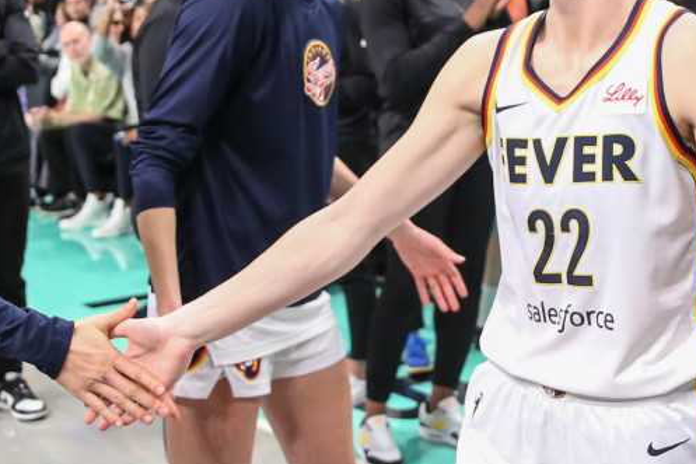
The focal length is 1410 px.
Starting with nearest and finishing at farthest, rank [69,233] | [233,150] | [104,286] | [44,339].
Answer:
[44,339], [233,150], [104,286], [69,233]

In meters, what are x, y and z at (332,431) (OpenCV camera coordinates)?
(-0.03, 0.42, 3.00)

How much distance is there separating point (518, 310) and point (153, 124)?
1089 mm

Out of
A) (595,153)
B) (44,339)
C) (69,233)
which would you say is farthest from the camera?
(69,233)

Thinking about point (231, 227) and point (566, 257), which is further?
point (231, 227)

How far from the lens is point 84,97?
9484 mm

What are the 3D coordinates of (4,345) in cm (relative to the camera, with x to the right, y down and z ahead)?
(-55, 18, 237)

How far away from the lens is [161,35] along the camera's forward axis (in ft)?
13.8

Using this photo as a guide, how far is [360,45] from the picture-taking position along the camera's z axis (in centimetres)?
592

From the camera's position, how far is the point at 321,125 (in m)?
3.12

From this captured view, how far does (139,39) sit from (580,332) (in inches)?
98.7

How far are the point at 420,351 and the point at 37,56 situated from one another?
192cm

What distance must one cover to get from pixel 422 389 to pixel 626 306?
375 centimetres

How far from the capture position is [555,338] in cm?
207

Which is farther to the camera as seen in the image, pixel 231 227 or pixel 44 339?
pixel 231 227

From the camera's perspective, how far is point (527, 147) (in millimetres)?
2074

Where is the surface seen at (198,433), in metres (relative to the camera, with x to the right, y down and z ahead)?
(-0.30, 0.41, 2.89)

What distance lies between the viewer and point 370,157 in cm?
596

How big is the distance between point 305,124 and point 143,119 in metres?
0.33

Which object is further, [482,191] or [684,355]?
[482,191]

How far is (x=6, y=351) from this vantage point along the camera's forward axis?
2369 millimetres

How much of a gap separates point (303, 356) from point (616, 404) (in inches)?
42.3

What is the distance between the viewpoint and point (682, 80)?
6.49ft
